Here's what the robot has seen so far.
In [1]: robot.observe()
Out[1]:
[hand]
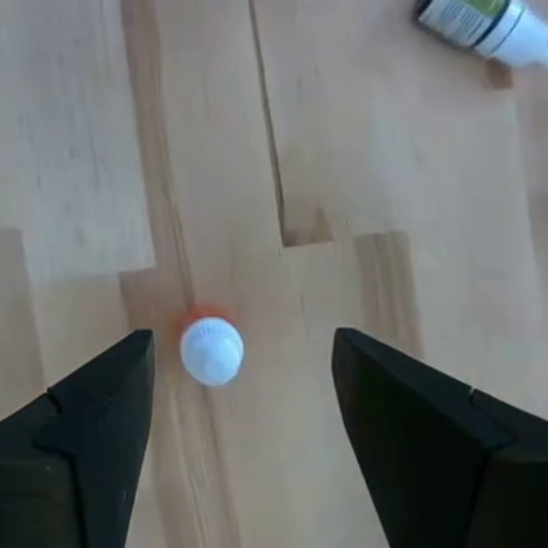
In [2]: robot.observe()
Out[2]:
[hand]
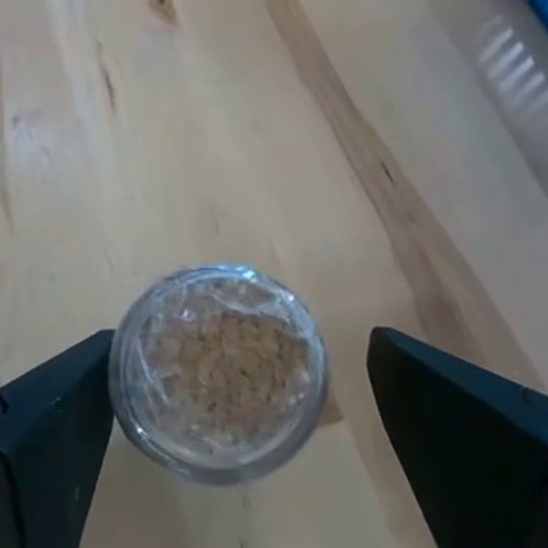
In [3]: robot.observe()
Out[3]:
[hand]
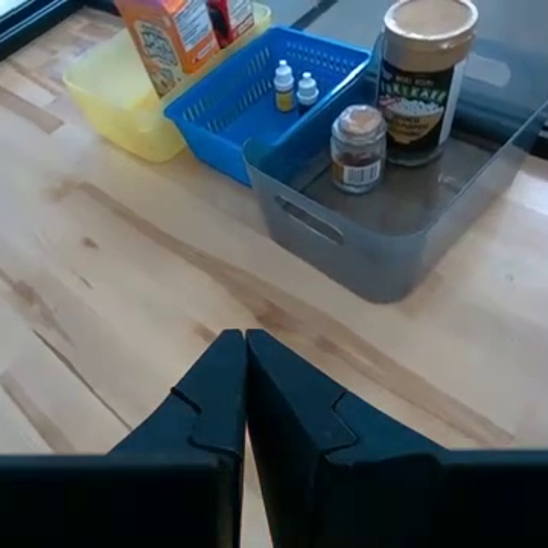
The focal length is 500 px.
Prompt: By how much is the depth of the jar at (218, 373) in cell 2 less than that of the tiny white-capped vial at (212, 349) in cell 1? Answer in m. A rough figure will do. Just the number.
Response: 0.05

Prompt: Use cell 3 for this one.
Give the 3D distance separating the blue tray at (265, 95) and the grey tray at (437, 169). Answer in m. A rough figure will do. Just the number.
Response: 0.18

